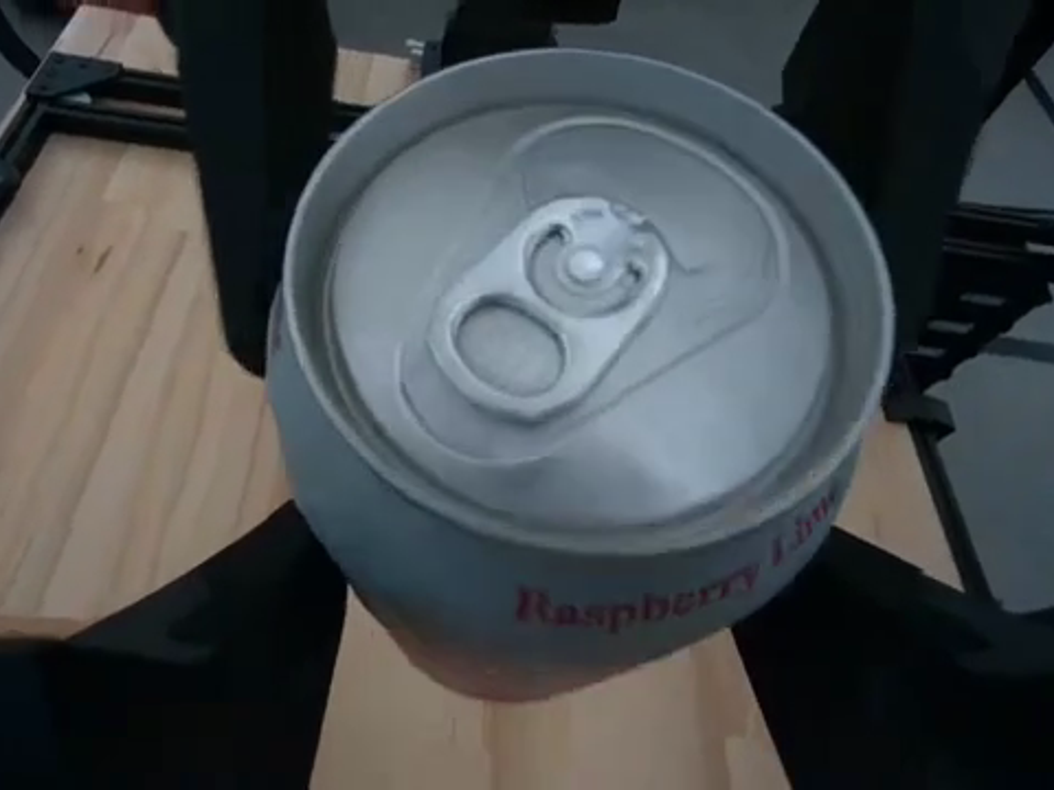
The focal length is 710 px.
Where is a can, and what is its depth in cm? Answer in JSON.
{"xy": [582, 308], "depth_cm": 5.5}
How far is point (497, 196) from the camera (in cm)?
6.2
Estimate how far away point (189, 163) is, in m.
0.591
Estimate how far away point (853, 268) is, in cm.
6.0
